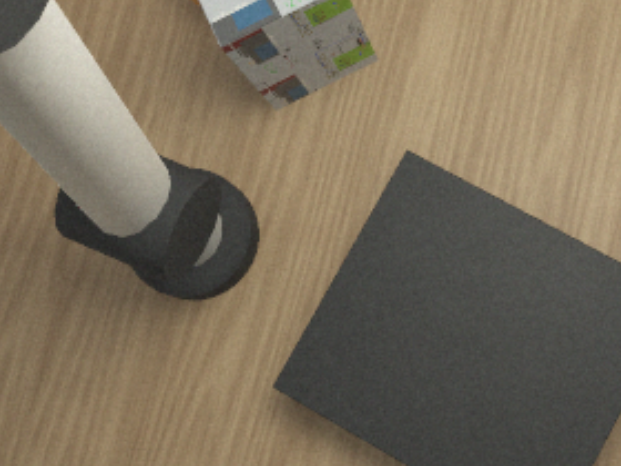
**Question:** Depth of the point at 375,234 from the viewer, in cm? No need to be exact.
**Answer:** Its depth is about 85 cm.

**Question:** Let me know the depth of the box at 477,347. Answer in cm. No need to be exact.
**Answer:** Somewhere near 82 cm.

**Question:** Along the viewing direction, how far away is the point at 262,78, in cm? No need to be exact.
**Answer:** It's 85 cm away.

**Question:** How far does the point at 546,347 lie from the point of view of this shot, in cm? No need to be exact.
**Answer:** The point at 546,347 sits about 81 cm away.

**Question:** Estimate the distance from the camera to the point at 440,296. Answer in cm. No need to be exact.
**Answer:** I'd estimate 84 cm.

